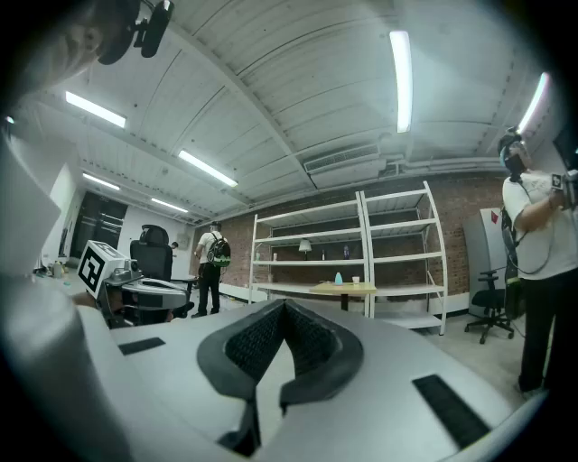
> Ranking the spot at pixel <221, 155> and the spot at pixel <317, 187> by distance from the camera, which comes out farther?
the spot at pixel <317, 187>
> Give me the depth of the spot at pixel <361, 164>.
1.96 m
> Which sits closer to the camera, the spot at pixel <358, 272> or the spot at pixel <280, 233>, in this frame?
the spot at pixel <358, 272>
> What's the z-distance of the spot at pixel <348, 192> from the camera?
2.57 m
> Along the viewing direction, how far away is the spot at pixel <228, 203>?
4.17 m
